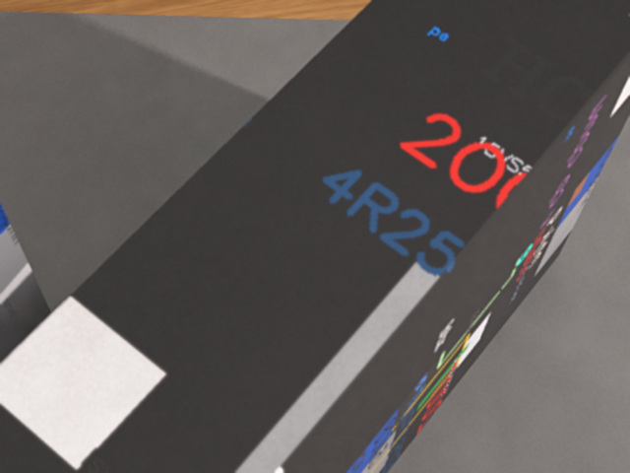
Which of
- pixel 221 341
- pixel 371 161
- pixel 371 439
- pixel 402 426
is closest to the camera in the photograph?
pixel 221 341

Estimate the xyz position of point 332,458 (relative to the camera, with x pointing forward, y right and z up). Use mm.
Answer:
(259, 4, -54)

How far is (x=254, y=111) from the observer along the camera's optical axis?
455 millimetres

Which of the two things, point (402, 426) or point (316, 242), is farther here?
point (402, 426)

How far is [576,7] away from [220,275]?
0.380ft

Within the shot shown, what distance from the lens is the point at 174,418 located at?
219mm

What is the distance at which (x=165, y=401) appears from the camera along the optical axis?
0.724 ft

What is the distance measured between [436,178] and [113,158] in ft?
0.74

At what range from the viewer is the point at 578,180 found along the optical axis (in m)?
0.33

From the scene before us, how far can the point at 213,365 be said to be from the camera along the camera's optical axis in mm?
225

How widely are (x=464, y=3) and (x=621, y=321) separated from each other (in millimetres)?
187

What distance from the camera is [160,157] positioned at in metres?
0.44

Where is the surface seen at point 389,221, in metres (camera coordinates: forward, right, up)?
(0.242, 0.017, 0.003)

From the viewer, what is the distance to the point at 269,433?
0.22 metres

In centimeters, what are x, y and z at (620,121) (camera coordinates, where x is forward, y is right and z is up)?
(33.0, 9.4, 3.5)

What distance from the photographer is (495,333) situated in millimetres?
405

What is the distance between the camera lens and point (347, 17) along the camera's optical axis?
1.28 m

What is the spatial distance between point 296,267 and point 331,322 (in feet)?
0.05

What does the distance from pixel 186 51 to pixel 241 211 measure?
0.794ft

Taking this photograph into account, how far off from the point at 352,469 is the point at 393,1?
0.422ft

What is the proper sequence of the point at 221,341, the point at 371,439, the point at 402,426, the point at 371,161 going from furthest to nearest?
the point at 402,426 > the point at 371,439 > the point at 371,161 > the point at 221,341

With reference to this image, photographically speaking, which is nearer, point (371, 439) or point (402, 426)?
point (371, 439)

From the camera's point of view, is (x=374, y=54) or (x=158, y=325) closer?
(x=158, y=325)
